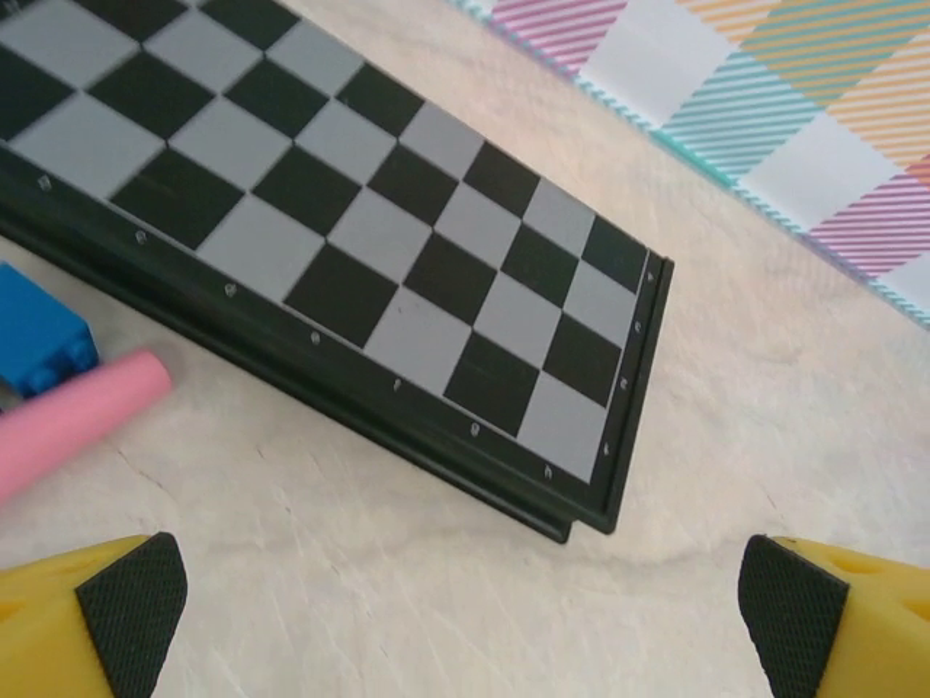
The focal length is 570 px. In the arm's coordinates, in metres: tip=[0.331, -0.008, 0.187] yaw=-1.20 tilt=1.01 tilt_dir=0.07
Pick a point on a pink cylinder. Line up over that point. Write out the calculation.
Pink cylinder: at (73, 422)
Spot straight below the gripper: (284, 618)
Error right in the picture ~ -0.088 m
Error up in the picture ~ 0.063 m
Picture right, in the arm's axes = (cos(yaw), sin(yaw)) = (cos(-1.20), sin(-1.20)) = (0.362, -0.932)
Picture up, in the arm's axes = (-sin(yaw), cos(yaw)) = (0.932, 0.362)
Move = error right * picture right + error up * picture up = -0.088 * (0.362, -0.932) + 0.063 * (0.932, 0.362) = (0.027, 0.105) m
New position = tip + move = (0.331, -0.008) + (0.027, 0.105) = (0.358, 0.097) m
Length of the move = sqrt(0.027**2 + 0.105**2) = 0.108 m
Lined up already (within 0.02 m)? 0.108 >= 0.02, so no
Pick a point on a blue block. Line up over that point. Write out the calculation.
Blue block: at (37, 342)
Spot straight below the gripper: (284, 618)
Error right in the picture ~ -0.105 m
Error up in the picture ~ 0.089 m
Picture right, in the arm's axes = (cos(yaw), sin(yaw)) = (cos(-1.20), sin(-1.20)) = (0.362, -0.932)
Picture up, in the arm's axes = (-sin(yaw), cos(yaw)) = (0.932, 0.362)
Move = error right * picture right + error up * picture up = -0.105 * (0.362, -0.932) + 0.089 * (0.932, 0.362) = (0.045, 0.130) m
New position = tip + move = (0.331, -0.008) + (0.045, 0.130) = (0.376, 0.122) m
Length of the move = sqrt(0.045**2 + 0.130**2) = 0.138 m
Lined up already (within 0.02 m)? 0.138 >= 0.02, so no
